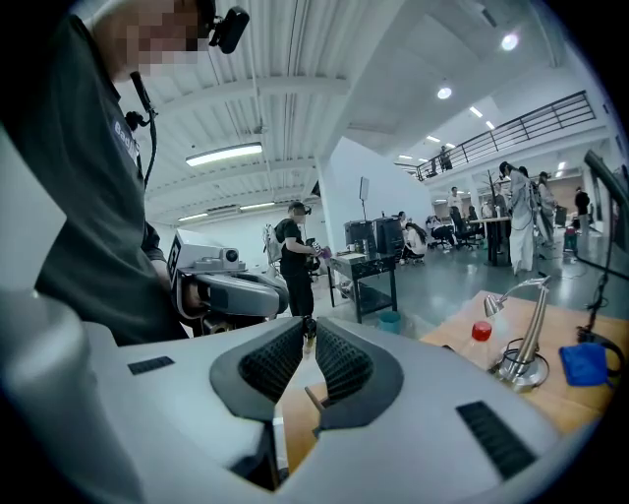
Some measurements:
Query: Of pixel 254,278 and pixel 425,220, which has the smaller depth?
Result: Pixel 254,278.
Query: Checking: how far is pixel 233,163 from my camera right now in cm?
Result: 264 cm.
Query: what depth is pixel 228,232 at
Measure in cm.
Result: 442 cm.
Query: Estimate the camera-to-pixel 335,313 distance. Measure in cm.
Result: 215 cm.
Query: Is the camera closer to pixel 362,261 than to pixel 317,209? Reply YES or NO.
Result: YES.
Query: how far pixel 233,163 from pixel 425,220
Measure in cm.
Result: 510 cm.
